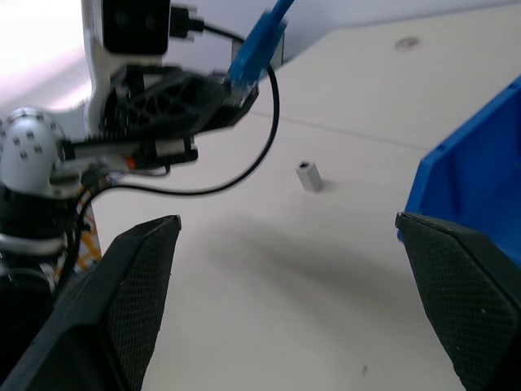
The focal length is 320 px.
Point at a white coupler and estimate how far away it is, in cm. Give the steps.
Pixel: (308, 175)
Endpoints: (302, 161), (316, 191)
Size in the image = √((316 - 302)² + (191 - 161)²) = 33 px
Actual size ≈ 4.2 cm
Depth = focal length · actual size / size in the image = 320 · 4.2 / 33 = 40.7 cm
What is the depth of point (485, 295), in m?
0.06
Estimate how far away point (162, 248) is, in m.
0.08
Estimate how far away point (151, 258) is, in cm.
7.4
